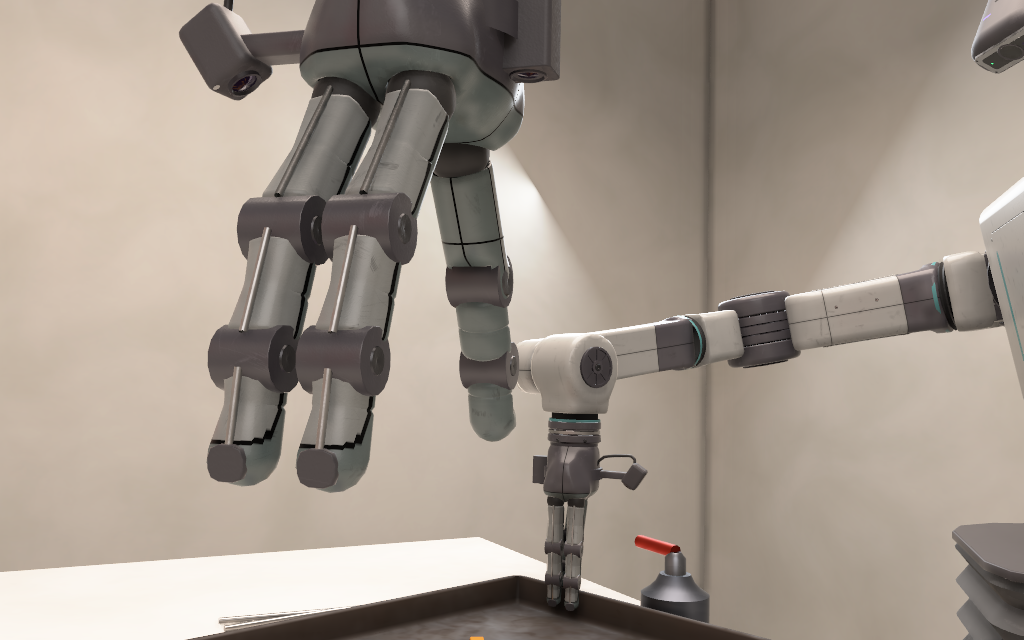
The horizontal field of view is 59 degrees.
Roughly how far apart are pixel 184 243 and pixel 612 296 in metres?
1.315

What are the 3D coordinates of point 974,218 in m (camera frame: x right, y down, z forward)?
(1.140, -0.250, 2.223)

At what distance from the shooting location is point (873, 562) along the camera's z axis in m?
2.439

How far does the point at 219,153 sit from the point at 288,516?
97.0 centimetres

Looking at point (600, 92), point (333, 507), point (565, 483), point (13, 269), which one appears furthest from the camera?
point (600, 92)

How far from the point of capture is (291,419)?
7.899 ft

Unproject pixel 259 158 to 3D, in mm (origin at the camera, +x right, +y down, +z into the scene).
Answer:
(-670, -429, 2394)

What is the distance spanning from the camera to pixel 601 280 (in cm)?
289.1

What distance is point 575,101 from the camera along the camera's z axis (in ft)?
9.419

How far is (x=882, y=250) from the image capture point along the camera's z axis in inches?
96.87

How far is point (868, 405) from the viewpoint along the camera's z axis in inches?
97.54

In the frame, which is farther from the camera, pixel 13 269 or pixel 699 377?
pixel 699 377

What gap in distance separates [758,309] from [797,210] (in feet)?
5.383

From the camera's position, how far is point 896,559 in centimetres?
237.5

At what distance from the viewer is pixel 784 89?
9.236 ft

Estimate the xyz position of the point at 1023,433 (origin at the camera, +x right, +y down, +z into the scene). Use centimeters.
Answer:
(118.4, 26.3, 208.8)

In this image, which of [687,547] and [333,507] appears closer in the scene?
[333,507]

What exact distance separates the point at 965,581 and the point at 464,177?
842mm

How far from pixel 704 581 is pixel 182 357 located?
6.033 feet

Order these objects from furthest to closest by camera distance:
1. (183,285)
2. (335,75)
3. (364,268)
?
1. (183,285)
2. (335,75)
3. (364,268)

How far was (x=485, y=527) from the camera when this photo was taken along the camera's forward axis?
104.91 inches

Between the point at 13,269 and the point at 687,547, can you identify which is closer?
the point at 13,269

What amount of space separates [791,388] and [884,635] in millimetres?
728
